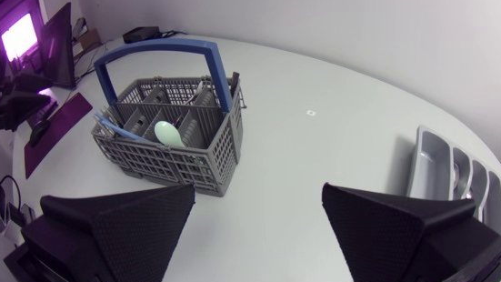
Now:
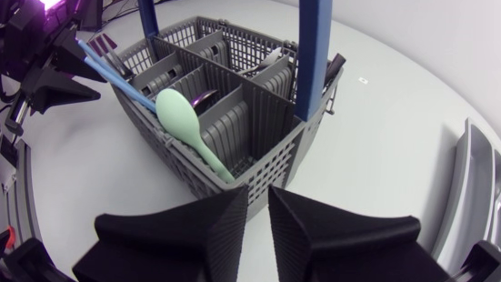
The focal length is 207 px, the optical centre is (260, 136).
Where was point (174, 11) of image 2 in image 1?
[138, 64]
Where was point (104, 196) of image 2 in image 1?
hidden
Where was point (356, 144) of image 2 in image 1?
[302, 178]
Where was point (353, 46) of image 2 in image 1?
[301, 73]
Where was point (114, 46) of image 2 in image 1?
[90, 108]
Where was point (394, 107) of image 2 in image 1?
[341, 133]
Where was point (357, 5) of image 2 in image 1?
[305, 32]
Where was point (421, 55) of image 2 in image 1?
[373, 67]
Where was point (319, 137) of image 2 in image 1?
[268, 179]
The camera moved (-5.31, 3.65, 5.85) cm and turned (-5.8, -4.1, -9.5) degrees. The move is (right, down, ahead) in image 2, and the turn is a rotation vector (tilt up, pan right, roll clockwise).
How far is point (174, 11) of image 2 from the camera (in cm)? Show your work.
In image 1: (138, 64)
Lens distortion: too large to triangulate
Depth ~ 60.1 cm
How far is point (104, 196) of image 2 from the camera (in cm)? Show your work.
In image 1: hidden, so can't triangulate
Depth ~ 20.6 cm
